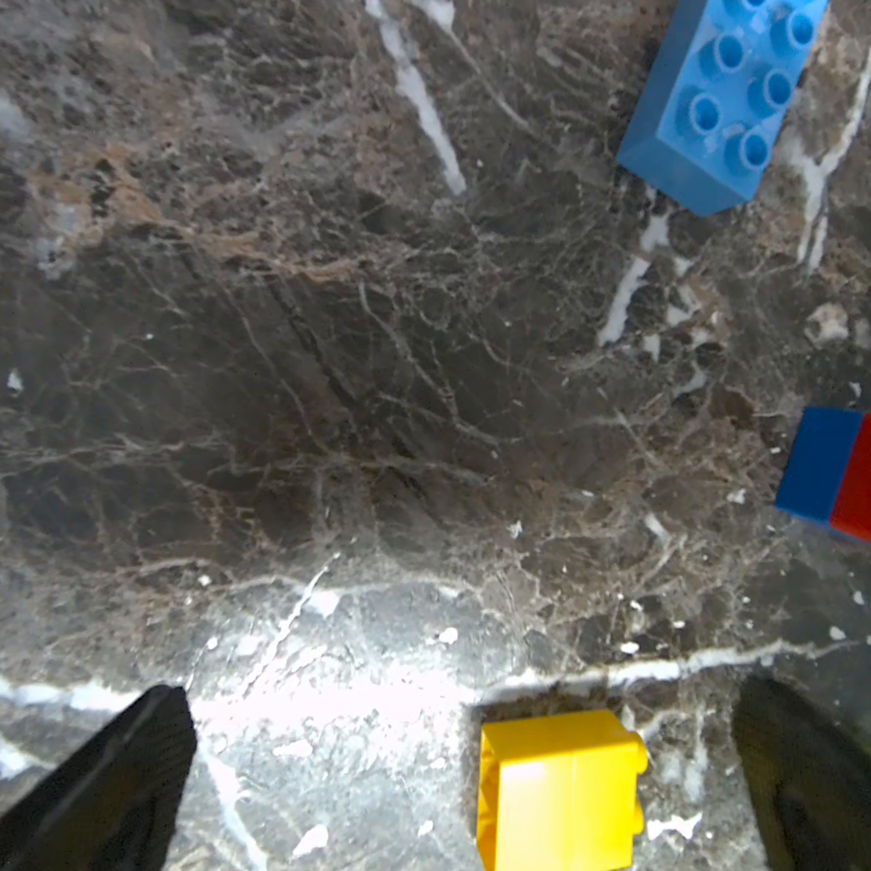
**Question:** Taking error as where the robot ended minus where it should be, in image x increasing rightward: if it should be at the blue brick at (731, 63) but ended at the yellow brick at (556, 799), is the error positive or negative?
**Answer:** Negative.

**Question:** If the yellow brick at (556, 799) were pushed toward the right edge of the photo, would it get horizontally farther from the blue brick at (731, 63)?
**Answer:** No.

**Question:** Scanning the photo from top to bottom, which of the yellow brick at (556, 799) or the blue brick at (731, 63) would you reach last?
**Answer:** The yellow brick.

